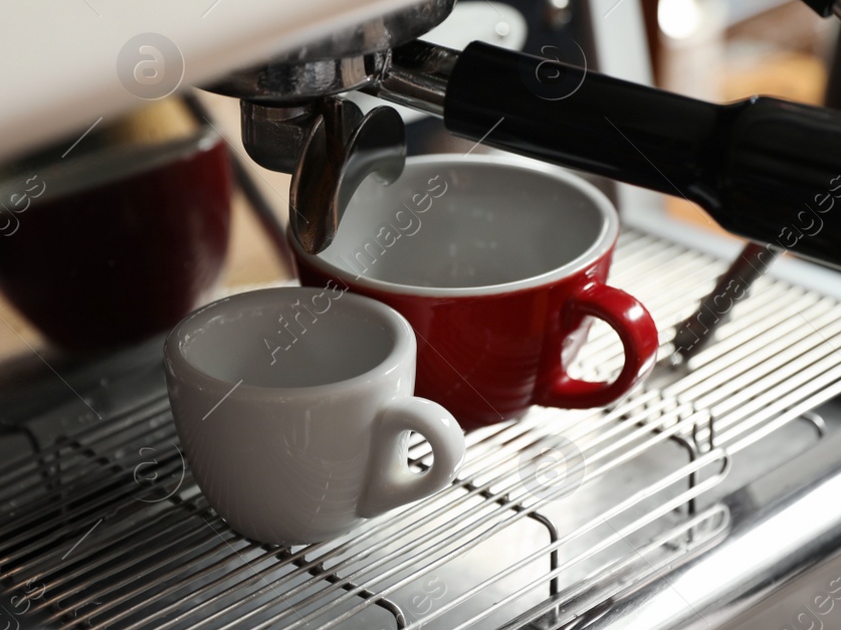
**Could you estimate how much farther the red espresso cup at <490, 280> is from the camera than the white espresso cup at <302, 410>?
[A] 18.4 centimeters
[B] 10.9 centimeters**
[B] 10.9 centimeters

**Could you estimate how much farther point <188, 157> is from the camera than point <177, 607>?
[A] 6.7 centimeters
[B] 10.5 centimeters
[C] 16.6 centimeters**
[B] 10.5 centimeters

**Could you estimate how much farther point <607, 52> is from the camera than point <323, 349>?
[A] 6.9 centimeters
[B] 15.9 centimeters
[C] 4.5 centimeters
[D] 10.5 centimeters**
[B] 15.9 centimeters

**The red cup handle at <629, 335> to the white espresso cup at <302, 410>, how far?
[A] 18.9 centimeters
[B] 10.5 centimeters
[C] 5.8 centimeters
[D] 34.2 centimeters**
[B] 10.5 centimeters

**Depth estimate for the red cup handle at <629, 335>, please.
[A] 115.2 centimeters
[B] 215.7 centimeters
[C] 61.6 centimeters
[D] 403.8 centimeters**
[C] 61.6 centimeters

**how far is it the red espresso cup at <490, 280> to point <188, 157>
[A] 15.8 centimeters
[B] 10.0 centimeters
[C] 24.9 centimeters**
[B] 10.0 centimeters

